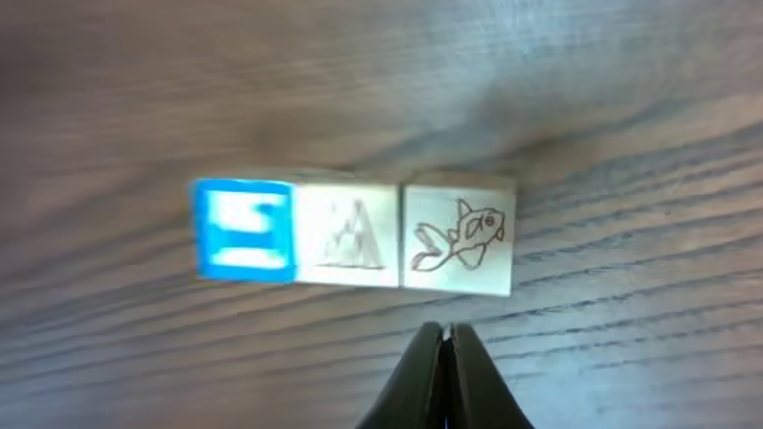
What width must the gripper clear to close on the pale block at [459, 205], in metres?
0.030
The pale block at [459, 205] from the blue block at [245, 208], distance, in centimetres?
6.2
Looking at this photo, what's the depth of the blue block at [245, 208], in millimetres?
137
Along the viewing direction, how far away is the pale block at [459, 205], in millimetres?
128
